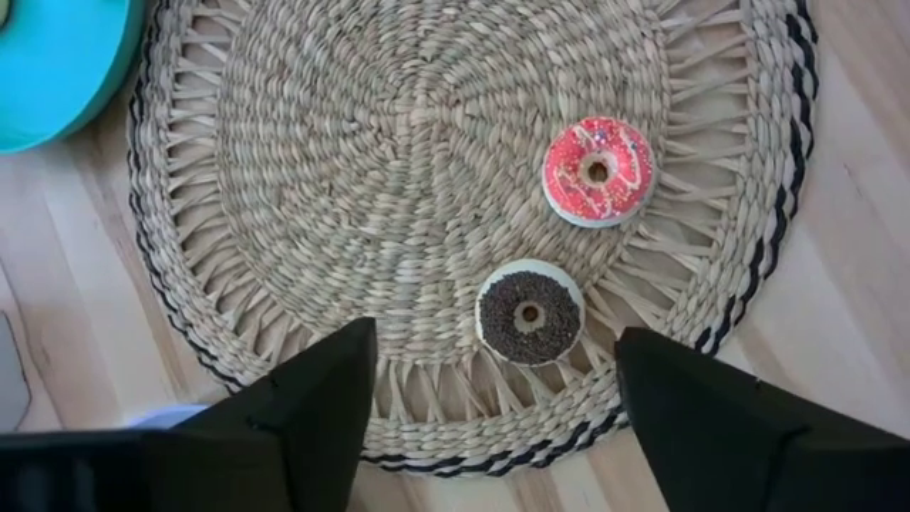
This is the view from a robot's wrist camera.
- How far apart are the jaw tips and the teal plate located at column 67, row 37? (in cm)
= 37.0
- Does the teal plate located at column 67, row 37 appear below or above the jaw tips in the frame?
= above
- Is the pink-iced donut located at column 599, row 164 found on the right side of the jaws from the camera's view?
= yes
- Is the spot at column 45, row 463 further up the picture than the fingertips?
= no
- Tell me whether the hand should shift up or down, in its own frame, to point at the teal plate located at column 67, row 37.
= up
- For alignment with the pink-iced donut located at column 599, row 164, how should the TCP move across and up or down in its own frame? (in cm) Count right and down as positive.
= 5.1, -2.6
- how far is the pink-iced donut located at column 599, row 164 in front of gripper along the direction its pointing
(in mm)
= 109
